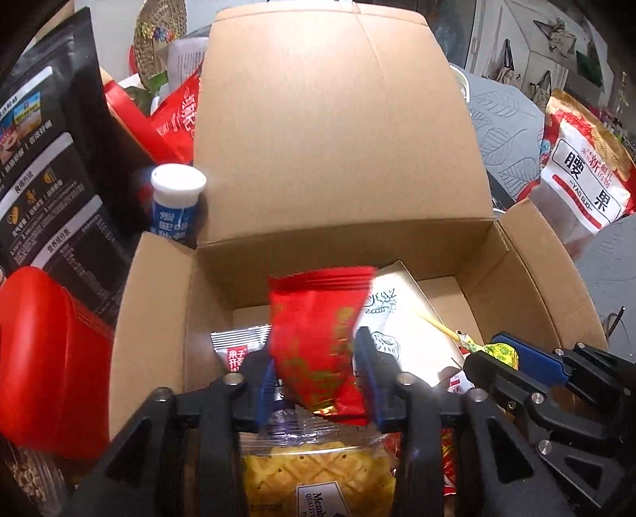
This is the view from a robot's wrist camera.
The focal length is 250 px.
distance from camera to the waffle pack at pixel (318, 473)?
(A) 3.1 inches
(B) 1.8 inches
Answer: A
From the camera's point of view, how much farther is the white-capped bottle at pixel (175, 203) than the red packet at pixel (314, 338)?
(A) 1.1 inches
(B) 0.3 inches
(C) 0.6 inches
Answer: A
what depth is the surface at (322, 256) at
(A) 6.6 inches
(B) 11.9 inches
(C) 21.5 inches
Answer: A
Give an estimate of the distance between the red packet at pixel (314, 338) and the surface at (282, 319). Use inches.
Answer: 0.6 inches
